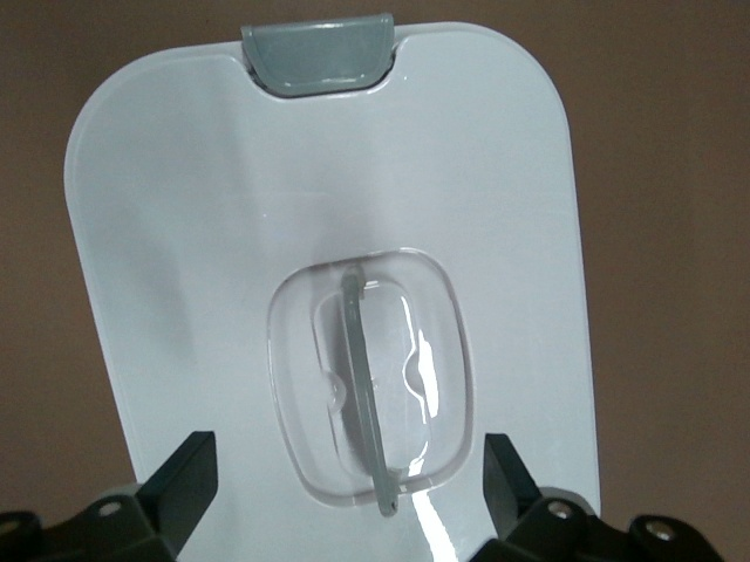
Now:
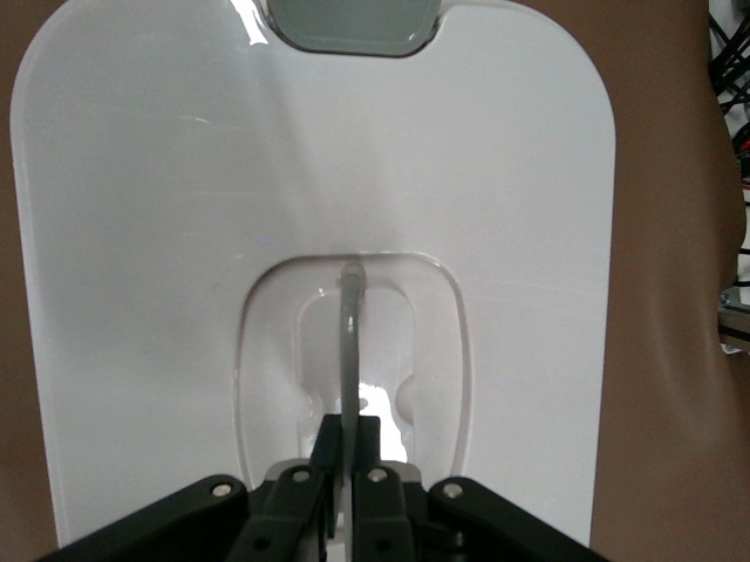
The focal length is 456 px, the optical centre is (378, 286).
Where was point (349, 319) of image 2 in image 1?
moved
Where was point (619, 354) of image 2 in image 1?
[724, 220]
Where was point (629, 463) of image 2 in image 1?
[722, 365]
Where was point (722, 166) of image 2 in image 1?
out of view
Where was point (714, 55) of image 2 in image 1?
out of view
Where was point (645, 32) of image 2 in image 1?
out of view
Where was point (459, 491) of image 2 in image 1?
on the gripper
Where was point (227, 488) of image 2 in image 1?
on the gripper
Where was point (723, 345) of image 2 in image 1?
out of view
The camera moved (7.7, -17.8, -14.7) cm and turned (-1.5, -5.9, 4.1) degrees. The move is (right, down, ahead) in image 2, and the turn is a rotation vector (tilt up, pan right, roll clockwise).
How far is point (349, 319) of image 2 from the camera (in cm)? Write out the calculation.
Match in image 1: it moved, so can't triangulate
Depth by eye: about 17.4 cm
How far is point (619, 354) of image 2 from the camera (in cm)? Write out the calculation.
Match in image 1: (724, 220)
Lens distortion: small
With the camera's turn undone = (724, 220) rotated by (1.5, 5.9, -4.1) degrees = (800, 172)
Parallax in y = 172 - 354 = -182 px
Pixels from centre = 172 - 286 = -114 px
Depth = (focal length * move down - pixels from centre * move ahead) / parallax = (456 * (-17.8) - (-114) * (-14.7)) / (-182) = (-8116.8 - 1675.8) / (-182) = -9792.6 / (-182) = 53.8 cm
